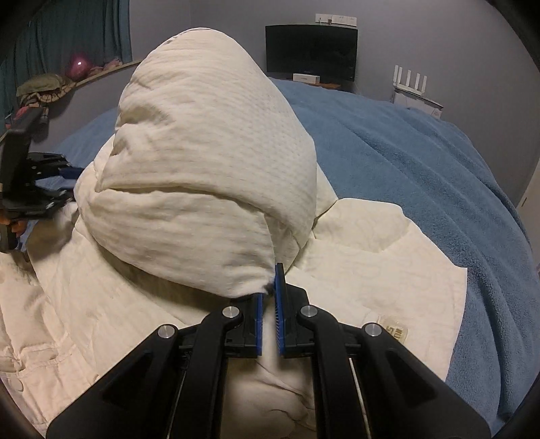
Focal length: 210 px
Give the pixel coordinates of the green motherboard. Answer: This photo doesn't show any green motherboard.
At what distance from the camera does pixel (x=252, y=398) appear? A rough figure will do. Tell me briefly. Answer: Somewhere near 7 cm.
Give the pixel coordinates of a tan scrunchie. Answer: I don't see the tan scrunchie anywhere in the frame.
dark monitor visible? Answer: Yes
